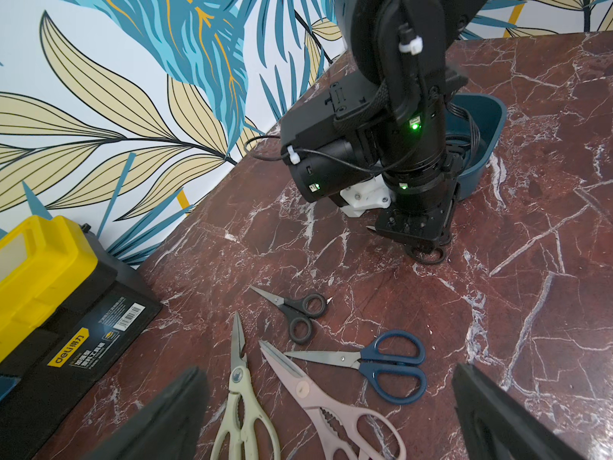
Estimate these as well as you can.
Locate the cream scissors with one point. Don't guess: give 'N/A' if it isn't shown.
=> 238,397
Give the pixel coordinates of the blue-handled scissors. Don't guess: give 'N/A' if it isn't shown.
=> 384,366
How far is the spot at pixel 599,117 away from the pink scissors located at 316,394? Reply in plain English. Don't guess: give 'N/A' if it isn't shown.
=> Around 20.4 inches.
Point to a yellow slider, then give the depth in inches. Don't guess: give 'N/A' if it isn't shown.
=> N/A
